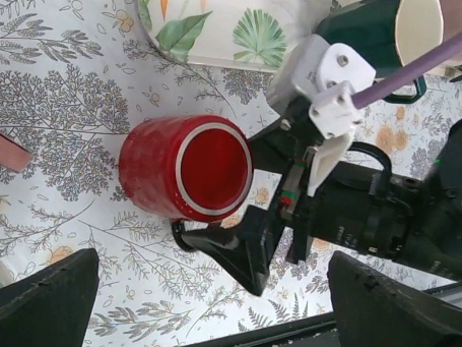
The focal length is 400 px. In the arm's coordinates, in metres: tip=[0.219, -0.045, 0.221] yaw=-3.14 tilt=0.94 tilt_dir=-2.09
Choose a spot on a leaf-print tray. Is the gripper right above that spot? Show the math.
Leaf-print tray: pixel (225, 12)
Where the gripper would land: (65, 207)
Error right in the picture ≈ 0.151 m
Error up in the picture ≈ 0.185 m
Picture right, in the arm's axes = (cos(yaw), sin(yaw)) = (cos(-3.14), sin(-3.14)) = (-1.000, -0.002)
Picture up, in the arm's axes = (-sin(yaw), cos(yaw)) = (0.002, -1.000)
Move = error right × picture right + error up × picture up = 0.151 × (-1.000, -0.002) + 0.185 × (0.002, -1.000) = (-0.151, -0.185) m
Goal = tip + move = (0.219, -0.045) + (-0.151, -0.185) = (0.068, -0.230) m
Distance to move = √((-0.151)² + (-0.185)²) = 0.239 m
Lined up (within 0.02 m)? 0.239 ≥ 0.02, so no
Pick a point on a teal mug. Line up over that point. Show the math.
Teal mug: pixel (390, 27)
Where the gripper would land: (65, 207)
Error right in the picture ≈ 0.257 m
Error up in the picture ≈ 0.163 m
Picture right, in the arm's axes = (cos(yaw), sin(yaw)) = (cos(-3.14), sin(-3.14)) = (-1.000, -0.002)
Picture up, in the arm's axes = (-sin(yaw), cos(yaw)) = (0.002, -1.000)
Move = error right × picture right + error up × picture up = 0.257 × (-1.000, -0.002) + 0.163 × (0.002, -1.000) = (-0.257, -0.164) m
Goal = tip + move = (0.219, -0.045) + (-0.257, -0.164) = (-0.038, -0.209) m
Distance to move = √((-0.257)² + (-0.164)²) = 0.305 m
Already lined up (within 0.02 m)? 0.305 ≥ 0.02, so no
